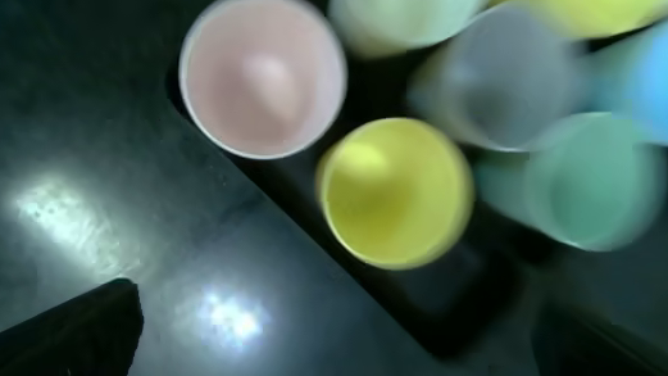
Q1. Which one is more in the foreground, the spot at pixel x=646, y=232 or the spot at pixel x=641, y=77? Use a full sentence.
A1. Of the spot at pixel x=646, y=232 and the spot at pixel x=641, y=77, nearest the camera position is the spot at pixel x=641, y=77.

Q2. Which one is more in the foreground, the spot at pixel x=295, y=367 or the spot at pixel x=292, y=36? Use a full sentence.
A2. Of the spot at pixel x=295, y=367 and the spot at pixel x=292, y=36, nearest the camera position is the spot at pixel x=292, y=36.

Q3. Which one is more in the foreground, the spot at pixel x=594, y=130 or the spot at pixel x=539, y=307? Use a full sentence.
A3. Of the spot at pixel x=594, y=130 and the spot at pixel x=539, y=307, nearest the camera position is the spot at pixel x=594, y=130.

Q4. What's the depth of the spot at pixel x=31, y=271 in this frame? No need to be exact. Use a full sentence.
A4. The depth at the spot at pixel x=31, y=271 is 26 cm.

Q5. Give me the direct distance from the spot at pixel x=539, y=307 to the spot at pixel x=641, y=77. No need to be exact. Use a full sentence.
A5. The spot at pixel x=641, y=77 lies at a distance from the spot at pixel x=539, y=307 of about 19 cm.

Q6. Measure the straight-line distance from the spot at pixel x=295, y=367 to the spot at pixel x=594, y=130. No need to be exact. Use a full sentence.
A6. distance from the spot at pixel x=295, y=367 to the spot at pixel x=594, y=130 is roughly 25 cm

